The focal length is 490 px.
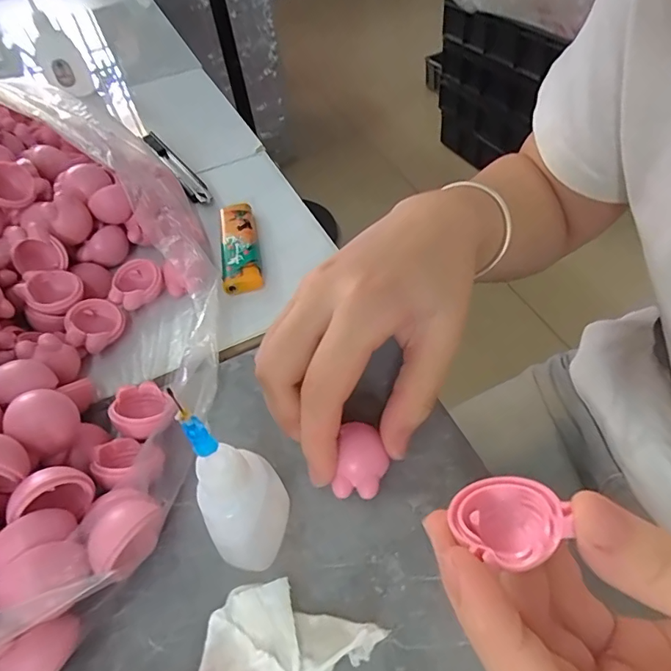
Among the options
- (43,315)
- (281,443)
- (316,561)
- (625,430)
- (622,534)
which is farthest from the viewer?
(625,430)

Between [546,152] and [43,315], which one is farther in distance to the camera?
[546,152]

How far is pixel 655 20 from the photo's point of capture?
8.67 inches

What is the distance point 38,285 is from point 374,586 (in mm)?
241

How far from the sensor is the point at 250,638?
0.557 feet

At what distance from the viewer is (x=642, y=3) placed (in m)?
0.221

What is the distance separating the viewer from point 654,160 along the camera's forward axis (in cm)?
25.4

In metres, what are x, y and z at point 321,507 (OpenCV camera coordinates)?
(-0.006, 0.073, 0.207)

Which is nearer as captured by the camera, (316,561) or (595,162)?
(316,561)

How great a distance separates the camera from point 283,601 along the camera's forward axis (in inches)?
6.93

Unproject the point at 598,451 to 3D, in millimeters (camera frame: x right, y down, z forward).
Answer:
(191, 84, 355)

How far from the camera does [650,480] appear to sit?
0.312 metres

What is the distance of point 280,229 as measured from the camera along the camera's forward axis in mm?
327

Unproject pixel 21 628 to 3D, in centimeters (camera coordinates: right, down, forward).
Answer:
(-9.9, 9.2, 15.4)

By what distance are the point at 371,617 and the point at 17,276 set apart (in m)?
0.262

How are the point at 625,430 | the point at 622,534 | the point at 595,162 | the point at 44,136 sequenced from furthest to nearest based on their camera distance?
the point at 44,136 > the point at 625,430 > the point at 595,162 > the point at 622,534

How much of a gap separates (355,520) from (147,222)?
0.218m

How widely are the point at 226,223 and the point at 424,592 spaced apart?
0.246m

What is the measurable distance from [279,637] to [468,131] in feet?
5.844

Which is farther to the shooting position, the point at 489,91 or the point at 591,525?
the point at 489,91

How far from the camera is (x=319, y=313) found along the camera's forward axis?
19.8 cm

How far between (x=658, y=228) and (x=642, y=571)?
0.207 metres

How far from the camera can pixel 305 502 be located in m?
0.209
